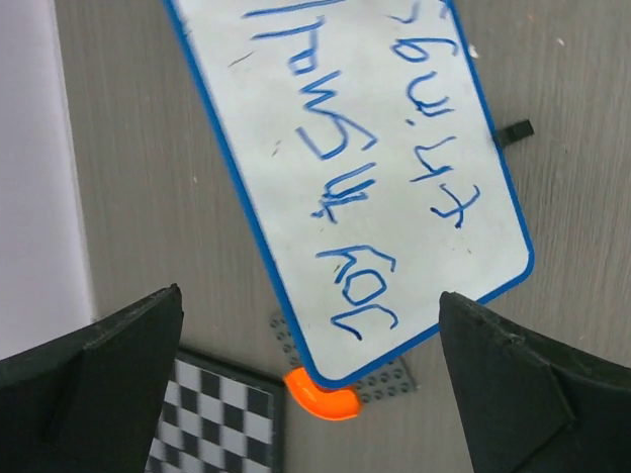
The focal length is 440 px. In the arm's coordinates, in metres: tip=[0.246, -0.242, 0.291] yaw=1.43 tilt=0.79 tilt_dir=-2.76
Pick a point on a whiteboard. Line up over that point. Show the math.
Whiteboard: pixel (339, 85)
Going straight down, the gripper lands at: (429, 222)
Gap right in the image ≈ -0.057 m
Gap up in the image ≈ 0.092 m
Image right, in the arm's axes = (cos(yaw), sin(yaw)) = (cos(1.43), sin(1.43)) = (0.140, 0.990)
Image up, in the arm's axes = (-sin(yaw), cos(yaw)) = (-0.990, 0.140)
Move = gap right × image right + gap up × image up = -0.057 × (0.140, 0.990) + 0.092 × (-0.990, 0.140) = (-0.099, -0.044) m
Target = tip + move = (0.246, -0.242) + (-0.099, -0.044) = (0.147, -0.286) m
Length of the move = √((-0.099)² + (-0.044)²) = 0.108 m
Lined up already (within 0.02 m)? 0.108 ≥ 0.02, so no
